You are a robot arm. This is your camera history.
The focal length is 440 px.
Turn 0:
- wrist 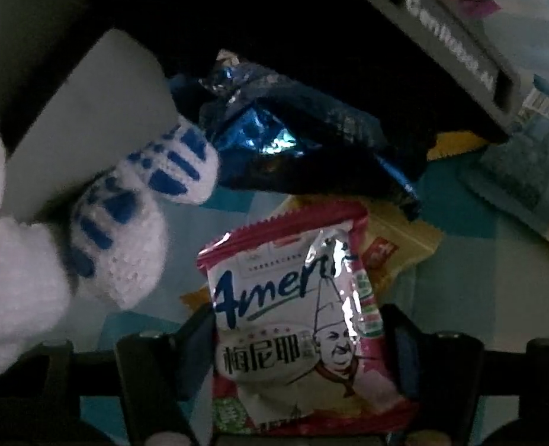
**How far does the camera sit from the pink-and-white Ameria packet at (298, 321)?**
approx. 12.1 cm

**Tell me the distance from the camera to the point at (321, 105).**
approx. 15.3 cm

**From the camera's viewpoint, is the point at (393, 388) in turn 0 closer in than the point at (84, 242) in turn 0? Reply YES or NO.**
NO

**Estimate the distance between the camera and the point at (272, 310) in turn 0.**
approx. 12.4 cm

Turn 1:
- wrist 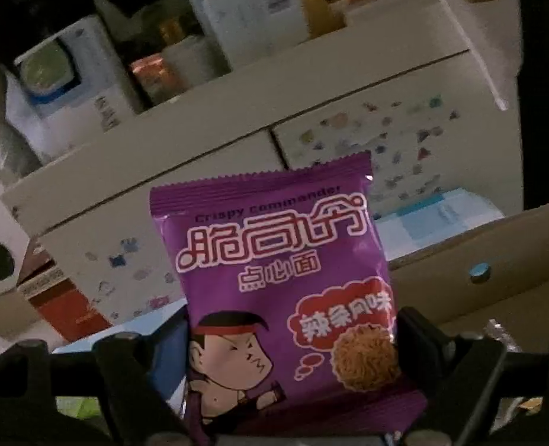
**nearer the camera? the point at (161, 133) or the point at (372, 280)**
the point at (372, 280)

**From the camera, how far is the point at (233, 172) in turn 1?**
approx. 40.5 cm

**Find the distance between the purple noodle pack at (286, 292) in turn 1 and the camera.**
approx. 12.7 cm

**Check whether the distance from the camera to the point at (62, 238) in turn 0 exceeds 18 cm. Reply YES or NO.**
NO

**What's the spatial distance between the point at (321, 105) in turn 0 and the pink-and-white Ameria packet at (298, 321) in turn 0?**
approx. 7.7 cm

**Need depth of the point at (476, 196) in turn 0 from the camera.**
approx. 17.7 cm

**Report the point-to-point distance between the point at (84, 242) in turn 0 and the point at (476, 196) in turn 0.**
approx. 15.8 cm

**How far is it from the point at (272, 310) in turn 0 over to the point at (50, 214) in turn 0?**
approx. 6.7 cm

